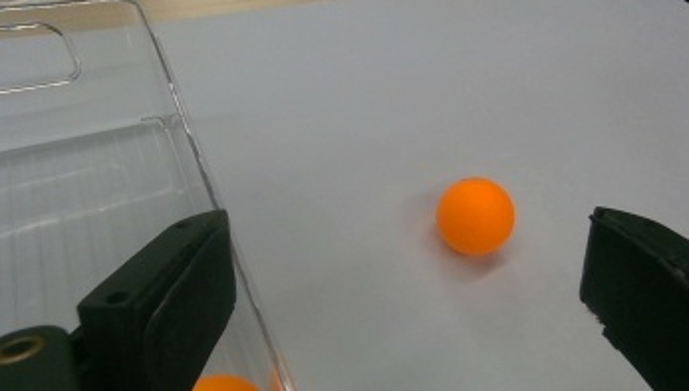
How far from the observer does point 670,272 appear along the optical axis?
2.39 inches

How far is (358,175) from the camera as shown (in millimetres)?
259

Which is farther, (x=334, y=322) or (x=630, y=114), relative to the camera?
(x=630, y=114)

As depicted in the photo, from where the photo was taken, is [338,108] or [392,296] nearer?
[392,296]

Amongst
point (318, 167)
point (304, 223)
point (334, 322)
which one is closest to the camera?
point (334, 322)

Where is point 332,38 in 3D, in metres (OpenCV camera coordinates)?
(-0.009, -0.125, 0.346)

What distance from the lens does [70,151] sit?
247 mm

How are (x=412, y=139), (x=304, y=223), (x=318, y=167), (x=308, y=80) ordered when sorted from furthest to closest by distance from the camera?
(x=308, y=80) > (x=412, y=139) > (x=318, y=167) > (x=304, y=223)

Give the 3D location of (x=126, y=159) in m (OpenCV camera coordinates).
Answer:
(-0.122, -0.020, 0.248)

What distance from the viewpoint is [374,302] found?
0.207m

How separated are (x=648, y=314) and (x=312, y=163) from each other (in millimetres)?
209

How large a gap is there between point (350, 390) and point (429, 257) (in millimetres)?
80

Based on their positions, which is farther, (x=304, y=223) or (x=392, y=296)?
(x=304, y=223)

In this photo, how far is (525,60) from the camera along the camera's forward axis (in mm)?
358

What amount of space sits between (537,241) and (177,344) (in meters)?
0.218

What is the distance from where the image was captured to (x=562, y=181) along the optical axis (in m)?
0.273

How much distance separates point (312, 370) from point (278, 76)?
0.205 metres

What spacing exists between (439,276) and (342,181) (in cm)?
7.9

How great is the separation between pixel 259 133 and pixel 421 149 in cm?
10.4

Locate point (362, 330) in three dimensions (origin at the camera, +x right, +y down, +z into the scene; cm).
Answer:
(0.9, 6.3, 19.8)

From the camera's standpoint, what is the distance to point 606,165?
0.288m

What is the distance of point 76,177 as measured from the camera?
0.237 meters

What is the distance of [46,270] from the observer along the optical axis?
0.664 ft
